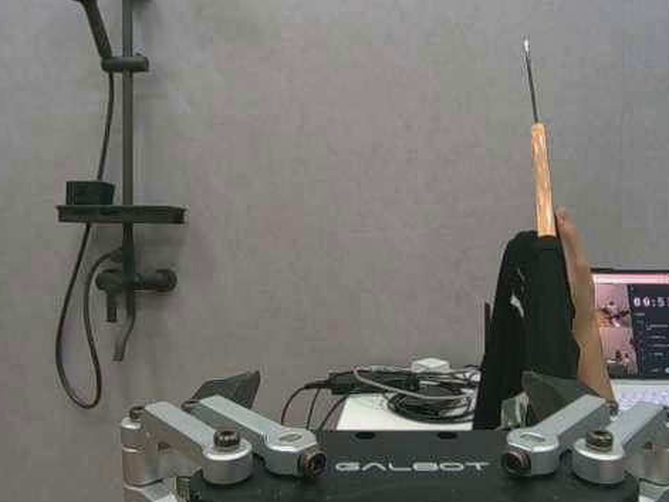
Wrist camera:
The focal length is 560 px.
Is it the case that the point at column 624, row 324 lies farther from the camera than the point at column 263, row 353?
Answer: no
What distance separates the point at column 402, row 0 from the point at column 624, row 324? Round it. Spell it out.
Answer: eighty-eight centimetres
What distance separates the point at column 58, row 201 from the camera? Round it. Spell it out.
Answer: one hundred forty-three centimetres
At what distance from the camera does the point at column 243, row 225 appear? Round it. Spell it out.
Answer: one hundred thirty-eight centimetres
